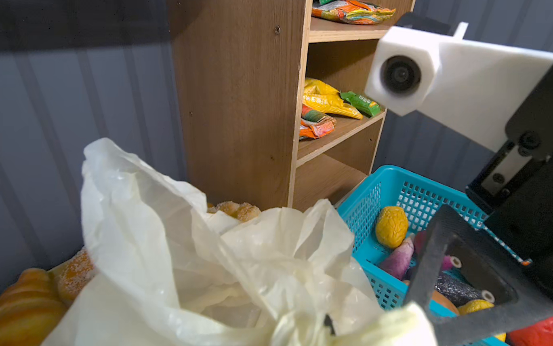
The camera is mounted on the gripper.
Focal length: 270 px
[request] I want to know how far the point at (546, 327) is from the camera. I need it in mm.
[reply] about 287 mm
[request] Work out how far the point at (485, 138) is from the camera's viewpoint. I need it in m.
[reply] about 0.125 m
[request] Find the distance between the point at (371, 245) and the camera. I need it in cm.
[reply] about 47.8 cm
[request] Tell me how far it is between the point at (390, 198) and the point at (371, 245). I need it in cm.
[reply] about 10.1 cm
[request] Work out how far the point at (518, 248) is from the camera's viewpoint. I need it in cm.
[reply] about 12.5 cm
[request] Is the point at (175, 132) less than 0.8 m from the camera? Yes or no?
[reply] yes
